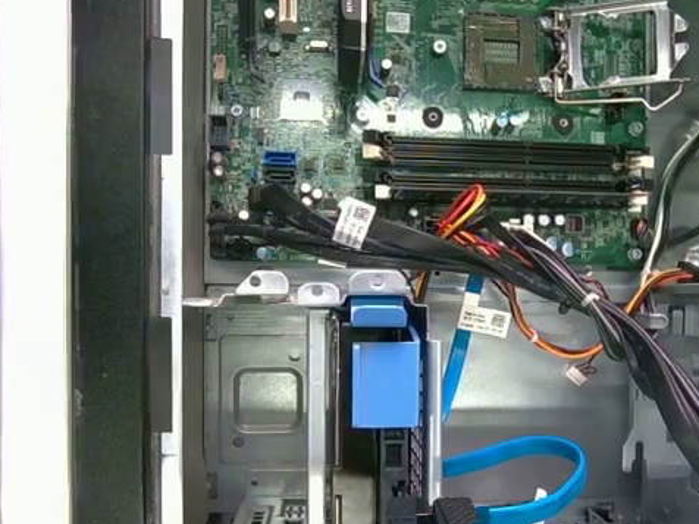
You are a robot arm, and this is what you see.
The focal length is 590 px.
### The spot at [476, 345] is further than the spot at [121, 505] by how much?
18.1 centimetres

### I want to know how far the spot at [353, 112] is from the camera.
32.0 centimetres

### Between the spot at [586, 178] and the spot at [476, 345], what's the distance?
11.2 centimetres

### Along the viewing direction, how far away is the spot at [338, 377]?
17.7 centimetres

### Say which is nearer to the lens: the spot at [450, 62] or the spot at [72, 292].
The spot at [72, 292]

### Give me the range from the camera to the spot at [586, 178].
31.8 centimetres

